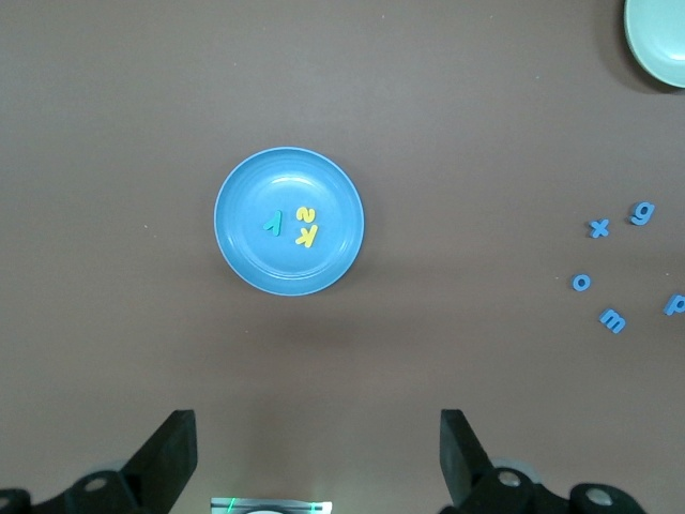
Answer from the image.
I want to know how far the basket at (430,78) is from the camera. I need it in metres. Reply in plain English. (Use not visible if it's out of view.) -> not visible
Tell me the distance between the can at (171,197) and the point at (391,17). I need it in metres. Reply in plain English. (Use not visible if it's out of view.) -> not visible
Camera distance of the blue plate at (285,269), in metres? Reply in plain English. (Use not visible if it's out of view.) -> Approximately 0.579 meters.
